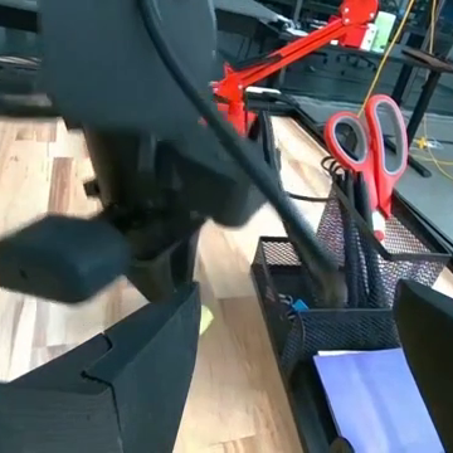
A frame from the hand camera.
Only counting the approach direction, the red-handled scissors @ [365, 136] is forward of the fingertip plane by 0.224 metres.
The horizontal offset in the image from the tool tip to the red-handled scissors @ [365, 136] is 0.066 metres to the right.
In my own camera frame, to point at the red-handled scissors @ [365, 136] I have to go up.
